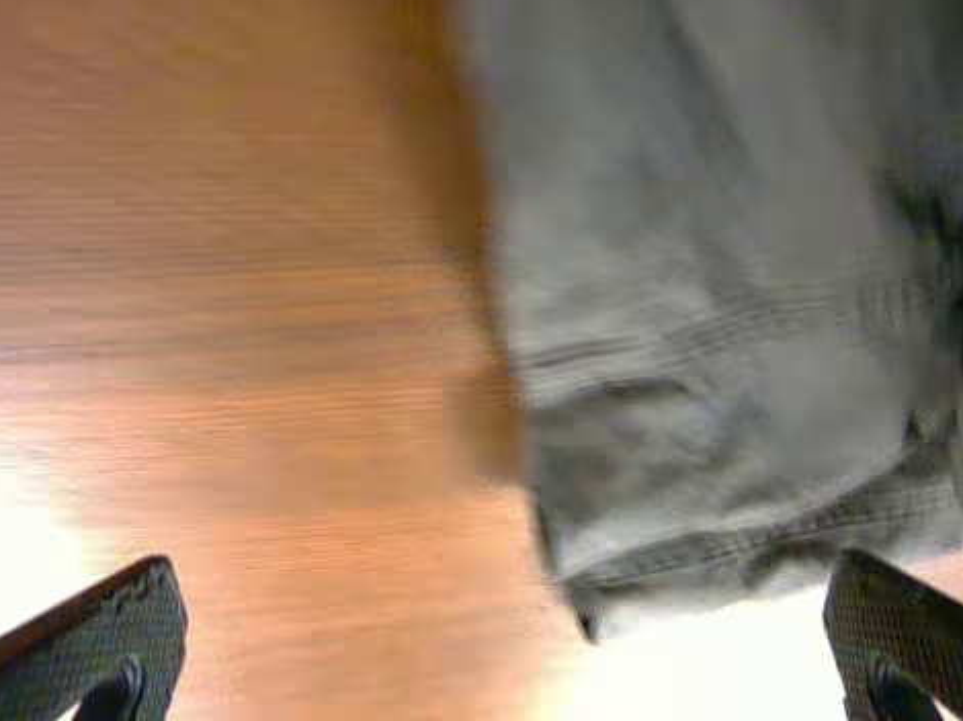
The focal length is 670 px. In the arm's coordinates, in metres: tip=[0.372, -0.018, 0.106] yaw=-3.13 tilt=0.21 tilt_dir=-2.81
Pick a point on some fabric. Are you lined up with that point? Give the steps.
Fabric: at (779, 146)
Going straight down, the gripper lands at: (429, 318)
Offset right in the picture ≈ 0.112 m
Offset up in the picture ≈ 0.050 m
Picture right, in the arm's axes = (cos(yaw), sin(yaw)) = (cos(-3.13), sin(-3.13)) = (-1.000, -0.012)
Picture up, in the arm's axes = (-sin(yaw), cos(yaw)) = (0.012, -1.000)
Move = offset right × picture right + offset up × picture up = 0.112 × (-1.000, -0.012) + 0.050 × (0.012, -1.000) = (-0.111, -0.051) m
New position = tip + move = (0.372, -0.018) + (-0.111, -0.051) = (0.261, -0.069) m
Distance to move = √((-0.111)² + (-0.051)²) = 0.122 m
Lined up (within 0.02 m)? 0.122 ≥ 0.02, so no
